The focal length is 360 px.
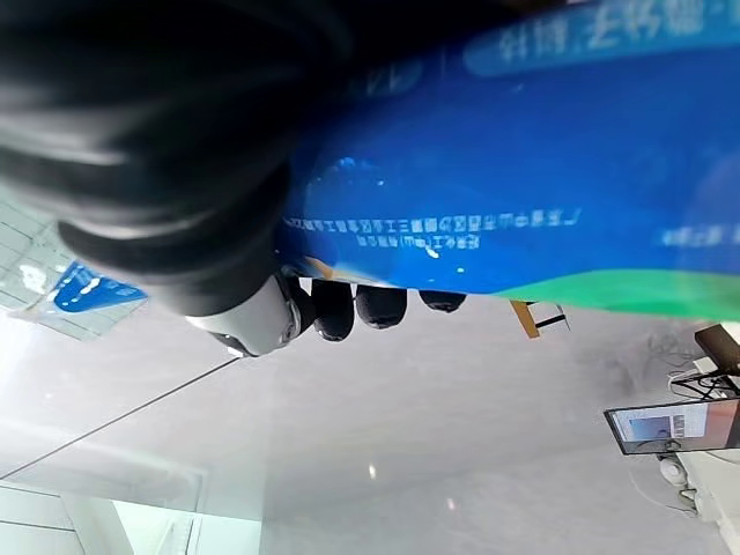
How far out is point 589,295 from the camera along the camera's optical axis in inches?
2.77

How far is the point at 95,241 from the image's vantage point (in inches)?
2.78

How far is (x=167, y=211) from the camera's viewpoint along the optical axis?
6.3 centimetres

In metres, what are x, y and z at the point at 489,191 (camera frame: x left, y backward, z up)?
(-0.025, -0.066, 0.019)

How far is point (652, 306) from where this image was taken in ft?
0.214

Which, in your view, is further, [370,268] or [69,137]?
[370,268]

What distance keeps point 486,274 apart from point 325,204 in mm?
40

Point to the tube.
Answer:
(486,175)

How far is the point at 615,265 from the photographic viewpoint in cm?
6.3

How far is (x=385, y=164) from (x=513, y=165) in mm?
24

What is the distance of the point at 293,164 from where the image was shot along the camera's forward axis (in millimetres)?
83

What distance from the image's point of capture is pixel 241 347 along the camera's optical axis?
10.9 cm

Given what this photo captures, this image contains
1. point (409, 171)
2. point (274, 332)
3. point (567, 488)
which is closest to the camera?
point (409, 171)

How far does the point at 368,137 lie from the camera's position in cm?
7.2

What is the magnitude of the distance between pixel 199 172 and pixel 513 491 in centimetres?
159.3

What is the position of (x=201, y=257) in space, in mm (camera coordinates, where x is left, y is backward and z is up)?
(32, -76, 8)

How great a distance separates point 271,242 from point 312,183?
0.019 m

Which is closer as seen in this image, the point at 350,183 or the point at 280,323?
the point at 350,183
